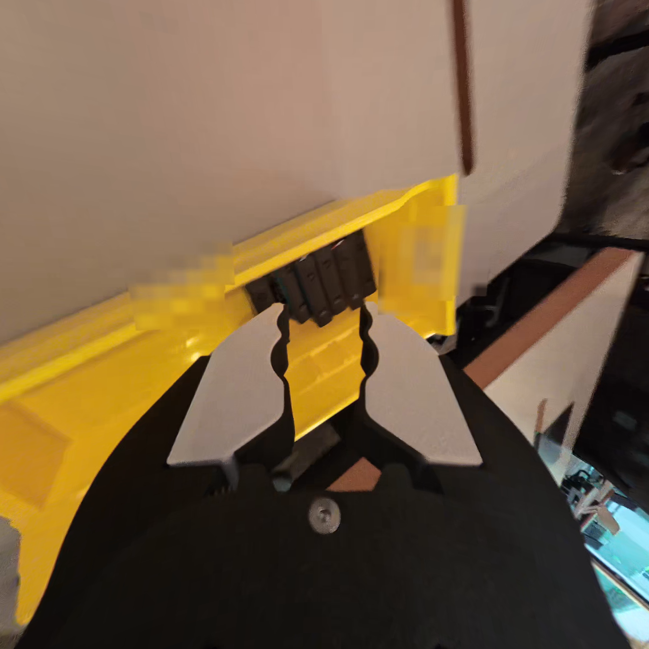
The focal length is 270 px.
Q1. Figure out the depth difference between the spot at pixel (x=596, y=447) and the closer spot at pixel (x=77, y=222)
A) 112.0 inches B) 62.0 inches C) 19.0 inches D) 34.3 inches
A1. C) 19.0 inches

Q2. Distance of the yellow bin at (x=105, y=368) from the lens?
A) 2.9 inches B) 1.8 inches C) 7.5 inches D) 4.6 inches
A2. C) 7.5 inches

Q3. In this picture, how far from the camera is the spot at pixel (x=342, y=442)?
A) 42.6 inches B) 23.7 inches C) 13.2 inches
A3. C) 13.2 inches

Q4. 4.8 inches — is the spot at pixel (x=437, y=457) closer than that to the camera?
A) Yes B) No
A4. A) Yes

